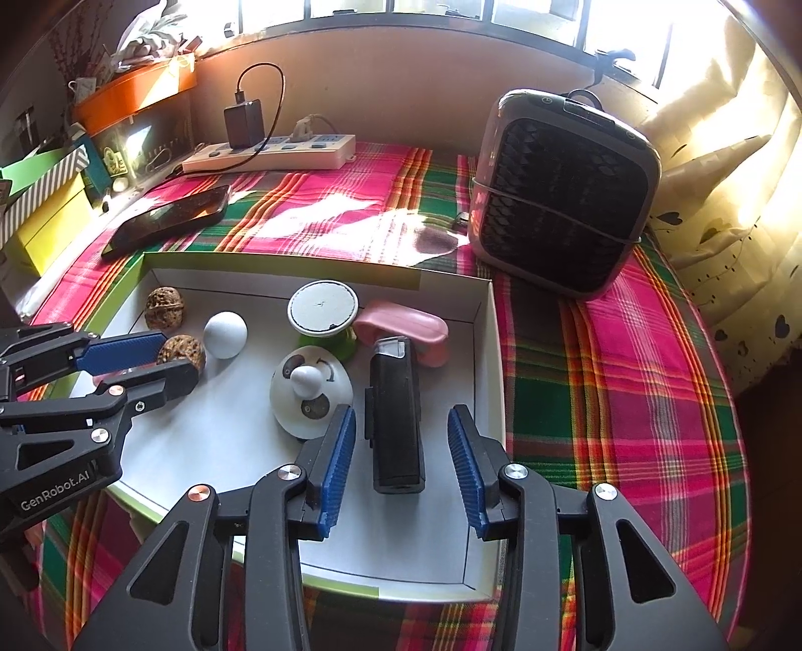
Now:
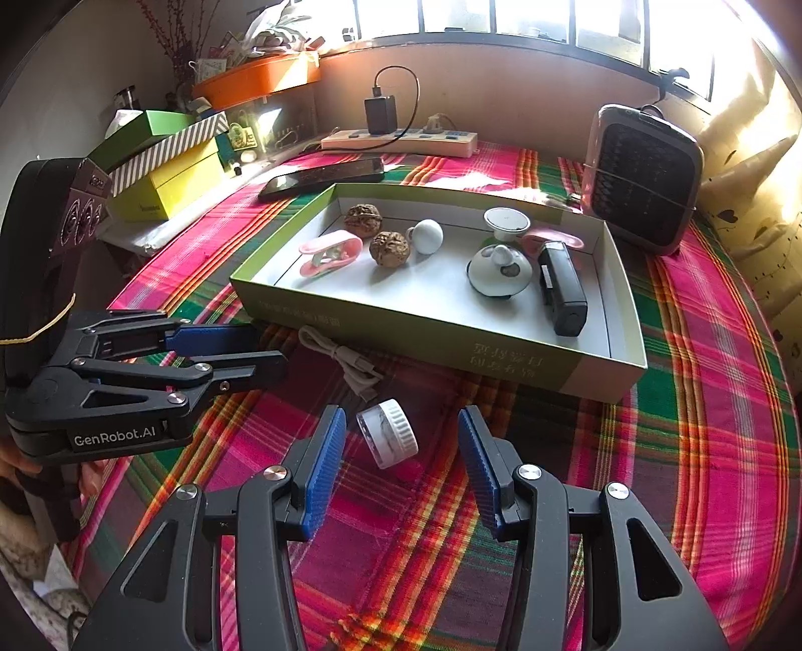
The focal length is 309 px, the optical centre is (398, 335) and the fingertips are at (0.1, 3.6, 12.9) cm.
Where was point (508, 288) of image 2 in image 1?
[312, 430]
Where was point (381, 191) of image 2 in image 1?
[194, 260]
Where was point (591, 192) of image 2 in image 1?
[481, 221]
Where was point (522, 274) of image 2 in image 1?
[332, 410]
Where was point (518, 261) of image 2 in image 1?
[327, 390]
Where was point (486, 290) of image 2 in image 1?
[289, 427]
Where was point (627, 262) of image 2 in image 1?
[528, 323]
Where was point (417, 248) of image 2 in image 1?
[214, 354]
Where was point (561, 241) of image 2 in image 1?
[406, 334]
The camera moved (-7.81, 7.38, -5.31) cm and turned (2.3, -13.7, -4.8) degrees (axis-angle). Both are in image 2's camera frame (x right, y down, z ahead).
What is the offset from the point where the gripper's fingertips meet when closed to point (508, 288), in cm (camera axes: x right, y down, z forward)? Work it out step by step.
In image 1: (312, 430)
Lens distortion: small
With the camera's turn undone = (312, 430) rotated by (-2.3, 13.7, 4.8) degrees = (379, 435)
Shift in y = 435 − 288 = 147 px
Pixels from centre = 435 − 335 = 100 px
Depth = (focal length × move down − pixels from centre × move ahead) ÷ shift = (309 × 7.38 − 100 × (-5.31)) ÷ 147 = (2280.42 − (-531)) ÷ 147 = 2811.42 ÷ 147 = 19.1 cm
Right of the camera ≈ 7.1 cm
Down from the camera ≈ -3.1 cm
From the fingertips = (right, down, depth) − fingertips = (7.1, -3.1, 19.1) − (0.1, 3.6, 12.9) = (7.0, -6.7, 6.2) cm
Would the fingertips close on that exact spot? no
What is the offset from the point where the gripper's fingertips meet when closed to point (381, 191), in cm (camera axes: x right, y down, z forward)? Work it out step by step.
In image 1: (194, 260)
Lens distortion: too large to triangulate
Depth ≈ 25.0 cm
Right of the camera ≈ -1.5 cm
Down from the camera ≈ -12.7 cm
From the fingertips = (right, down, depth) − fingertips = (-1.5, -12.7, 25.0) − (0.1, 3.6, 12.9) = (-1.6, -16.3, 12.1) cm
Would the fingertips close on that exact spot? no
